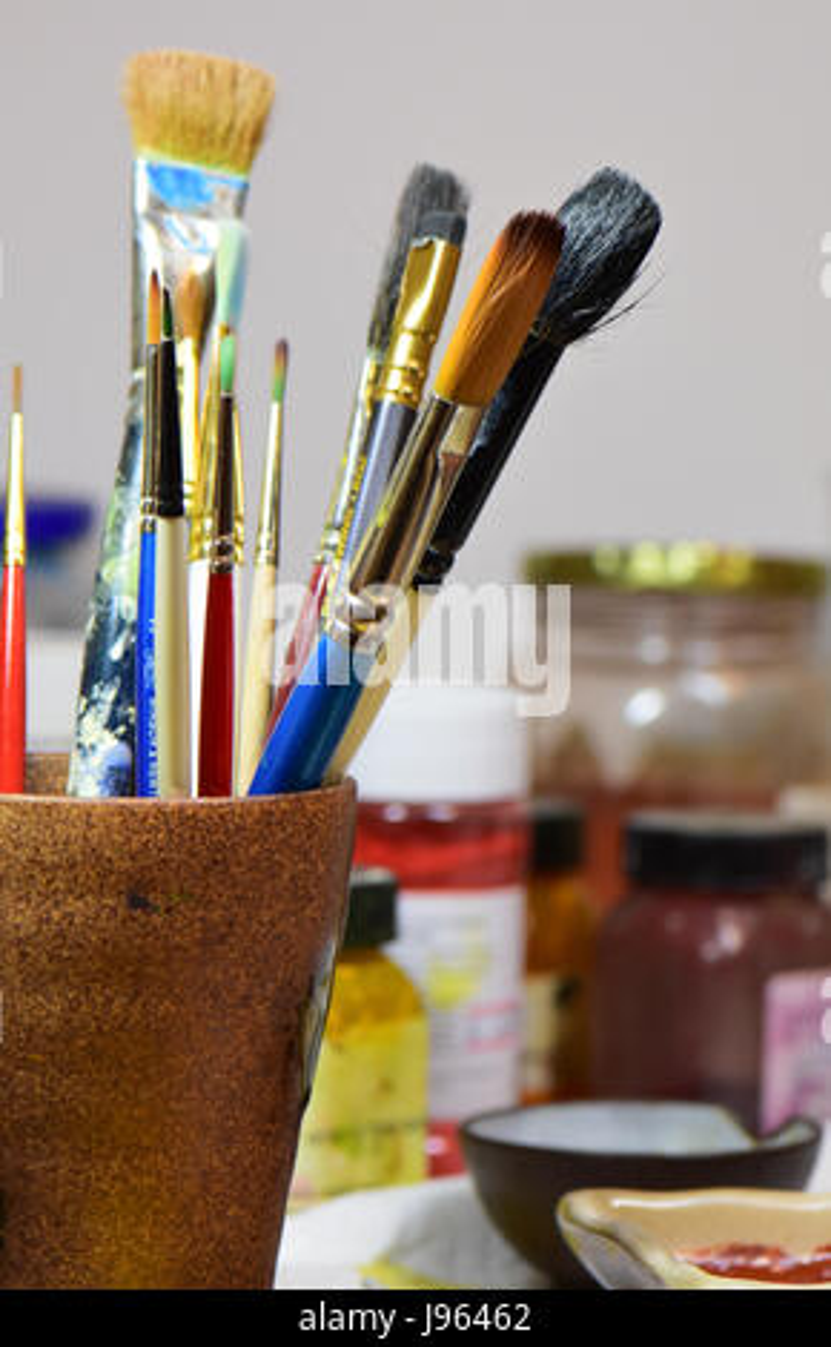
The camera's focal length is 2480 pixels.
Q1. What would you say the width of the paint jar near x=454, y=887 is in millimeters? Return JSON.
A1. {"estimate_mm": 51}

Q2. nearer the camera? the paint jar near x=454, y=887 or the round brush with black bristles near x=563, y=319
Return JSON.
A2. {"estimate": "round brush with black bristles"}

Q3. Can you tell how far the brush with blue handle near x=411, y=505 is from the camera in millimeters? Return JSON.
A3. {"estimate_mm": 476}

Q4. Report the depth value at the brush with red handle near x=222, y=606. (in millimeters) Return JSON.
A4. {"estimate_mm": 490}

